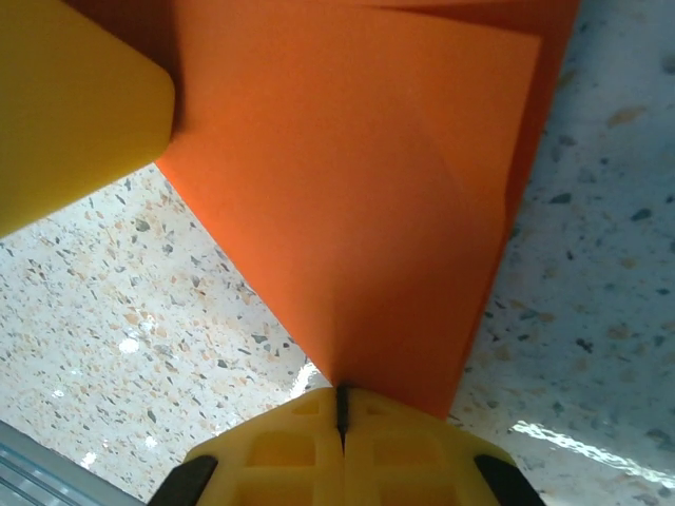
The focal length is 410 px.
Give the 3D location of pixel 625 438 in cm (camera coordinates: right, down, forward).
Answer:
(4.9, 3.1, 7.0)

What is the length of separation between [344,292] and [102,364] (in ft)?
0.327

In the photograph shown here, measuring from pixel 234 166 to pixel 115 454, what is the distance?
146 millimetres

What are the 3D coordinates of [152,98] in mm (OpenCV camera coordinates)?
(-31, -26, 68)

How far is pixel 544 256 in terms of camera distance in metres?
0.062

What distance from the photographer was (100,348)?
12.9 centimetres

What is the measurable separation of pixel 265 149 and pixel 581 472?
0.083 m

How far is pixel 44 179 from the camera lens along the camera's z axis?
0.177 ft

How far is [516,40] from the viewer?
51 mm

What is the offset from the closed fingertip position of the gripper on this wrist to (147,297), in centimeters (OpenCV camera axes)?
(-5.2, -2.4, 1.4)

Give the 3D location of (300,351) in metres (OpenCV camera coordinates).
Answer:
(-0.009, 0.021, 0.093)

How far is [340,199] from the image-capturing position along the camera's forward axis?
0.070m

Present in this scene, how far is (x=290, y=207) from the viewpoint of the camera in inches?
2.94

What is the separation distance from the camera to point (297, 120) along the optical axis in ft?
0.219

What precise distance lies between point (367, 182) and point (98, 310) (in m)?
0.096

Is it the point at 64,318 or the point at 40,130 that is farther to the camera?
the point at 64,318

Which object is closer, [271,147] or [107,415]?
[271,147]

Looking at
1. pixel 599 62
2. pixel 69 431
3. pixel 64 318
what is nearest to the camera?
pixel 599 62

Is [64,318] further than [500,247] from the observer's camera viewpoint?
Yes

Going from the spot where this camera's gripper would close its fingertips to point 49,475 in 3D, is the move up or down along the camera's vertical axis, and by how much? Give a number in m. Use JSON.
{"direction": "down", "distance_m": 0.076}

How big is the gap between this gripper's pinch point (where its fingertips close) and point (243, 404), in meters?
0.033

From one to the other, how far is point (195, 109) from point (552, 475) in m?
0.097

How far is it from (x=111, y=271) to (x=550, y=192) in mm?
104

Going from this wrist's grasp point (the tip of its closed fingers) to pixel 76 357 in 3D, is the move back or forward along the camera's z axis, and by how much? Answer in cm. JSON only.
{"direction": "forward", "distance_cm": 4.6}

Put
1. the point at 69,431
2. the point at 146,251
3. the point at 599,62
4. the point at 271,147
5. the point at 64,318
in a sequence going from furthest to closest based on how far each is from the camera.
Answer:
the point at 69,431
the point at 64,318
the point at 146,251
the point at 271,147
the point at 599,62

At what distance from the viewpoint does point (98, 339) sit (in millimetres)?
127

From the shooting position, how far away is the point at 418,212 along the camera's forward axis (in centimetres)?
6.5
